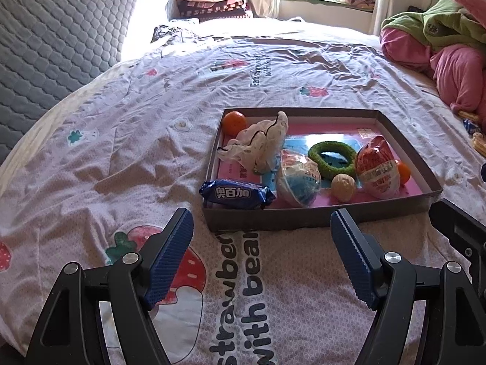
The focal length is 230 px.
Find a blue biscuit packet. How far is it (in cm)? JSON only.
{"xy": [236, 193], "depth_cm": 21.5}
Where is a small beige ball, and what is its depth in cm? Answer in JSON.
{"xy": [343, 188], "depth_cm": 25.1}
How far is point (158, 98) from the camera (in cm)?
46.2
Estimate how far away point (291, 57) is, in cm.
72.3
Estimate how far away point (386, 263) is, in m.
0.068
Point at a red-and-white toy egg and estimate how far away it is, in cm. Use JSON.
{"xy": [376, 173], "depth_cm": 24.6}
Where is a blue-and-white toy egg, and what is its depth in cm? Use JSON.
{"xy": [299, 182], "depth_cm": 23.1}
